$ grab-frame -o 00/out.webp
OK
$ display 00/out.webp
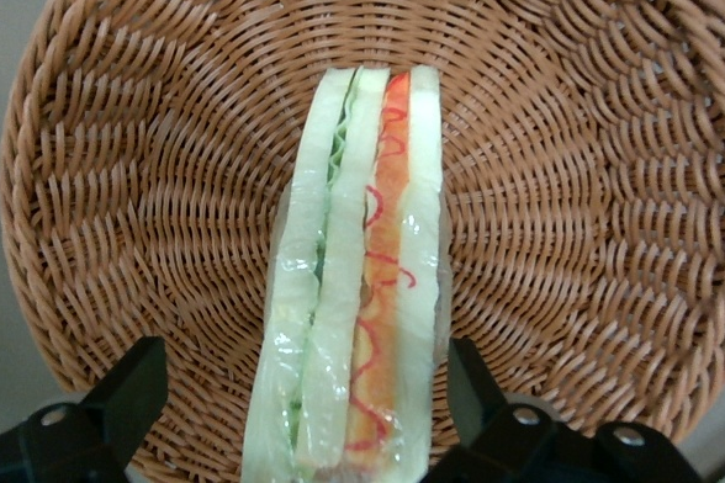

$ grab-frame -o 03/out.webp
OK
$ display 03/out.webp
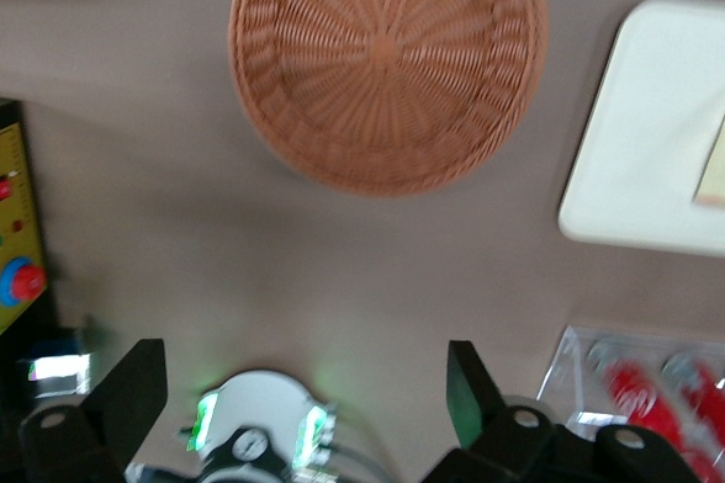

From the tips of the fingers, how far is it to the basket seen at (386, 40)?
The basket seen at (386, 40) is located 38.2 cm from the end effector's fingertips.
